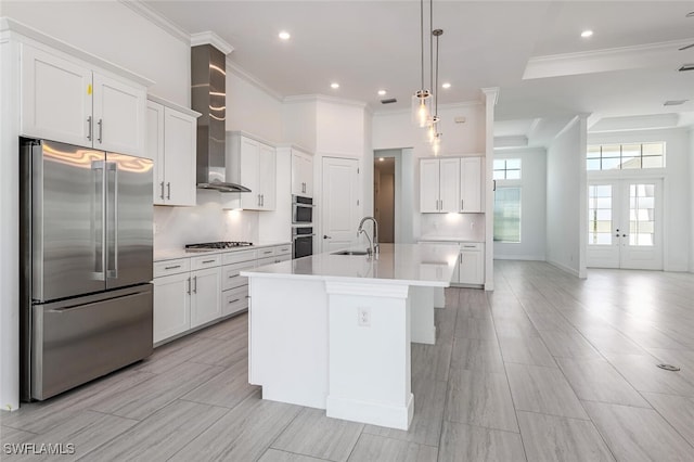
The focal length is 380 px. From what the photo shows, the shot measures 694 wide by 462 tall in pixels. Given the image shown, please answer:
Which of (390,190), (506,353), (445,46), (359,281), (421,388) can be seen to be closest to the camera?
(359,281)

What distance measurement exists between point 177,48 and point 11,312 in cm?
323

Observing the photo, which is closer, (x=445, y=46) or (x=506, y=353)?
(x=506, y=353)

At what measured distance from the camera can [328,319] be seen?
2.29 metres

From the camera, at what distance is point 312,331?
237 centimetres

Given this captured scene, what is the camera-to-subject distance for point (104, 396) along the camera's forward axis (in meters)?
2.51

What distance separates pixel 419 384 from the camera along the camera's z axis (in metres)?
2.70

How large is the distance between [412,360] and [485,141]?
476 cm

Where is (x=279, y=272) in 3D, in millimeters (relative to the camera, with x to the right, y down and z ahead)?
(-410, 253, 2314)

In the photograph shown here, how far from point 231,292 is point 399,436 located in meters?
2.87

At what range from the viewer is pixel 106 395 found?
2.52 m

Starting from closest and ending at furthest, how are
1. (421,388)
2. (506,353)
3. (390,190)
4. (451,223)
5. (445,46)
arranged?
(421,388) < (506,353) < (445,46) < (451,223) < (390,190)

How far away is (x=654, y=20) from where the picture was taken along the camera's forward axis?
173 inches

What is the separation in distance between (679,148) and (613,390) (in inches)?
362

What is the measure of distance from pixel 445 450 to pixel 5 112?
308 centimetres

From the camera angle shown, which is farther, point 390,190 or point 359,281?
point 390,190

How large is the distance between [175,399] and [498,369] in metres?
2.35

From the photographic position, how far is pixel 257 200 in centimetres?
530

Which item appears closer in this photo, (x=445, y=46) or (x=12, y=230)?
(x=12, y=230)

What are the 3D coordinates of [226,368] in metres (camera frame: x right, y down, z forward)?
(-0.95, 1.08, 3.01)

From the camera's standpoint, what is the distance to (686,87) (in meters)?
6.12

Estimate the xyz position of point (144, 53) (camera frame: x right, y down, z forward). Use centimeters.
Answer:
(-203, -178, 385)

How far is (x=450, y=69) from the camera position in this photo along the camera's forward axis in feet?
17.7
